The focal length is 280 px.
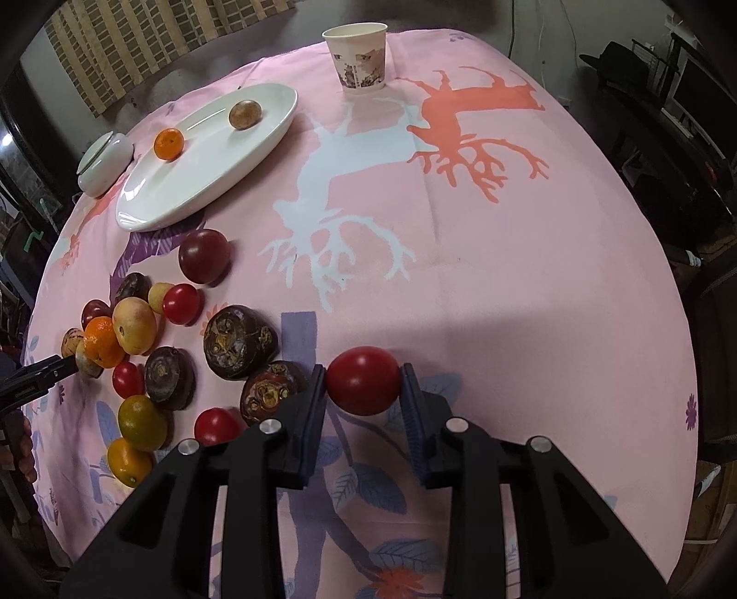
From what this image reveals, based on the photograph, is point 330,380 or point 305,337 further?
point 305,337

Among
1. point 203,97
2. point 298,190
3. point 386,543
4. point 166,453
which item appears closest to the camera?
point 386,543

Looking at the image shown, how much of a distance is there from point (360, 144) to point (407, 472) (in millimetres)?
246

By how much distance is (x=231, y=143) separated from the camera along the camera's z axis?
269 millimetres

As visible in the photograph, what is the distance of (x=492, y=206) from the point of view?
6.70 inches

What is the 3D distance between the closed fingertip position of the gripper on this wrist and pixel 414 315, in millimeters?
48

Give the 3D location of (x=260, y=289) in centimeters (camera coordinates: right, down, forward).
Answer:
(-7.1, -0.8, 18.4)

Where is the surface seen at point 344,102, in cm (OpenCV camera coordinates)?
(-2.4, -22.4, 26.3)

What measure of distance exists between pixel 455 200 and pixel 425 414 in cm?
14.8

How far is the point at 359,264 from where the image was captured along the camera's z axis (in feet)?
0.580

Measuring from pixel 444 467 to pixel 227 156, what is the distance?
0.330m

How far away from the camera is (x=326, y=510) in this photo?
12.3cm

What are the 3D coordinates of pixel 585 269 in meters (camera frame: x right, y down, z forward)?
(0.141, -0.020, 0.140)

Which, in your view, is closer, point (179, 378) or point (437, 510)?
point (437, 510)

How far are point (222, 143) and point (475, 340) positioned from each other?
1.116ft

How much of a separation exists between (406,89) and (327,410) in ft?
1.060

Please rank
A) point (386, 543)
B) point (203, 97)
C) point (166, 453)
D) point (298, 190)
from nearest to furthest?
point (386, 543) → point (166, 453) → point (298, 190) → point (203, 97)

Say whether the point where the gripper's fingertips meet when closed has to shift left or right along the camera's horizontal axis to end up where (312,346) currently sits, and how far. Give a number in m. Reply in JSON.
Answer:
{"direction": "left", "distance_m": 0.032}

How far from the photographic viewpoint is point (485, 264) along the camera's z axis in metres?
0.159

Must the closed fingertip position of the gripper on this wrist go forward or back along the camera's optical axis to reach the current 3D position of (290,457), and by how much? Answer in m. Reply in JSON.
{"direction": "back", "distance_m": 0.062}

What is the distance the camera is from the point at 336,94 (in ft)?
0.906

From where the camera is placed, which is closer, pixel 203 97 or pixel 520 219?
pixel 520 219

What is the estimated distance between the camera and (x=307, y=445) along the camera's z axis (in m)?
0.072

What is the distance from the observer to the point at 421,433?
74 mm

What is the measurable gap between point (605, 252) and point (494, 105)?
177 mm

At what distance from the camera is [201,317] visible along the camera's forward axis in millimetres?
184

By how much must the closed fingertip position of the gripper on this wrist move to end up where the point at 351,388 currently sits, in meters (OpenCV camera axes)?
(-0.007, -0.002, -0.019)
